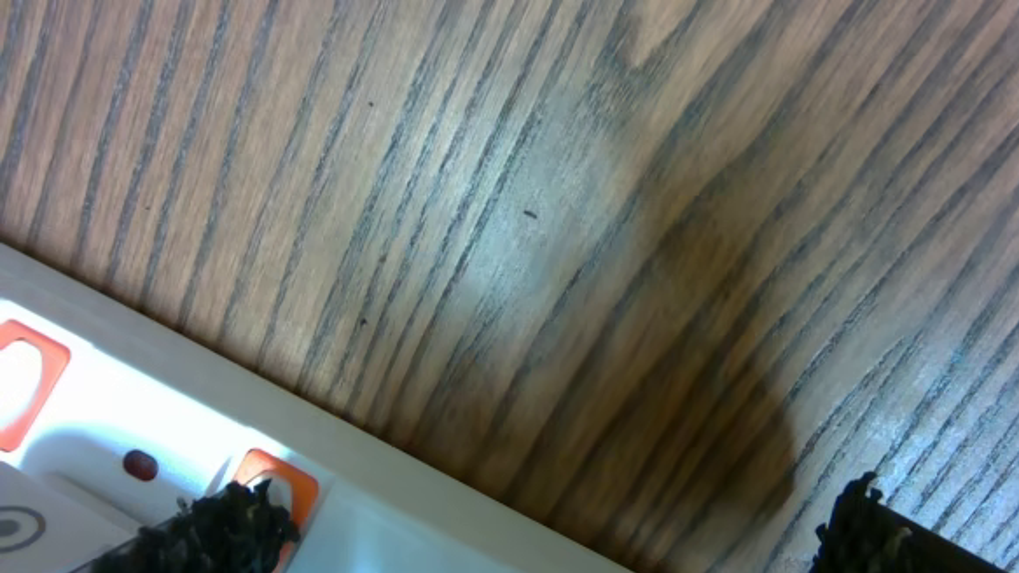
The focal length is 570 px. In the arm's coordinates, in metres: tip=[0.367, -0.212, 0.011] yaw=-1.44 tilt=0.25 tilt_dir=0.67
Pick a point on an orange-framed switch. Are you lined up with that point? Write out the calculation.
Orange-framed switch: pixel (37, 341)
Spot straight below the gripper: (568, 458)
Error right in the picture ≈ -0.102 m
Error up in the picture ≈ 0.025 m
Picture right, in the arm's axes = (cos(yaw), sin(yaw)) = (cos(-1.44), sin(-1.44)) = (0.130, -0.991)
Picture up, in the arm's axes = (-sin(yaw), cos(yaw)) = (0.991, 0.130)
Move = error right × picture right + error up × picture up = -0.102 × (0.130, -0.991) + 0.025 × (0.991, 0.130) = (0.012, 0.104) m
Target = tip + move = (0.367, -0.212) + (0.012, 0.104) = (0.379, -0.108) m
Length of the move = √(0.012² + 0.104²) = 0.105 m
Lined up (within 0.02 m)? 0.105 ≥ 0.02, so no
